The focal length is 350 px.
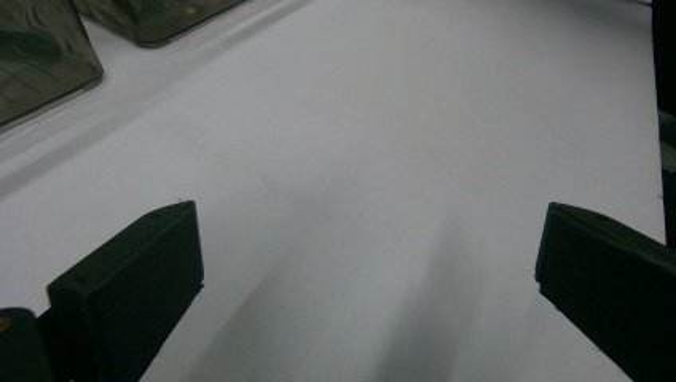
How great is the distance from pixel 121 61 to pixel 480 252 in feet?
0.656

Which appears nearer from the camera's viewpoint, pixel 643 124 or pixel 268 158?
pixel 268 158

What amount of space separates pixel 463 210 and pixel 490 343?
0.055 m

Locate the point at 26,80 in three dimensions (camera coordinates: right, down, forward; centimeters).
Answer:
(-12.9, -4.6, 14.2)

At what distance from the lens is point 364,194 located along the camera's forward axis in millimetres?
149

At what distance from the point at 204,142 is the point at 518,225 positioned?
0.144 m

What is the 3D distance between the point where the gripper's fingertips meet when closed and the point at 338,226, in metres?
0.027

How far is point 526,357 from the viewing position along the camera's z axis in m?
0.116

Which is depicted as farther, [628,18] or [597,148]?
[628,18]

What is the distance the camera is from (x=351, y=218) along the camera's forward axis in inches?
5.54

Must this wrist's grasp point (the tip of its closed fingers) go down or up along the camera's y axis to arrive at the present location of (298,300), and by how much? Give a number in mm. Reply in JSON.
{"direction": "down", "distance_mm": 30}

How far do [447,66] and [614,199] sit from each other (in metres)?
0.119

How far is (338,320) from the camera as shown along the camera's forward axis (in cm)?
11.6

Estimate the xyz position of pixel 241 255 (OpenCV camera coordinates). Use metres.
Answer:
(-0.035, 0.023, 0.125)

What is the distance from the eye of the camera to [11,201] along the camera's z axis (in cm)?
12.6

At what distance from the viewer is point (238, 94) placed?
17.7 cm

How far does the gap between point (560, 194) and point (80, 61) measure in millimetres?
232

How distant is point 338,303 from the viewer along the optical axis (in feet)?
0.391

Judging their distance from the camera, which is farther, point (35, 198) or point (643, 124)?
point (643, 124)

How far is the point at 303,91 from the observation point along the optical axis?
186 mm

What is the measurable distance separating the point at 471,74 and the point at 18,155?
0.772 feet

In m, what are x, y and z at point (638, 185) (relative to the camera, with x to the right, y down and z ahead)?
(0.154, -0.003, 0.176)

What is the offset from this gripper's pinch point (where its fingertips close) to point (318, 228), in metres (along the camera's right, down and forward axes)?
(-0.017, 0.007, 0.023)

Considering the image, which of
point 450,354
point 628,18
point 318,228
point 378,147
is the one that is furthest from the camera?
point 628,18

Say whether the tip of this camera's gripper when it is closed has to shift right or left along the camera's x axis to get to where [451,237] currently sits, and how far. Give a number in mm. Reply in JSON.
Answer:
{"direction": "right", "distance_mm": 37}

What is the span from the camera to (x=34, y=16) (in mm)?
134

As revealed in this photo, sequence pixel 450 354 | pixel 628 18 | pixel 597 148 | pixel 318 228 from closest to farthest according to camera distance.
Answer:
pixel 450 354 → pixel 318 228 → pixel 597 148 → pixel 628 18
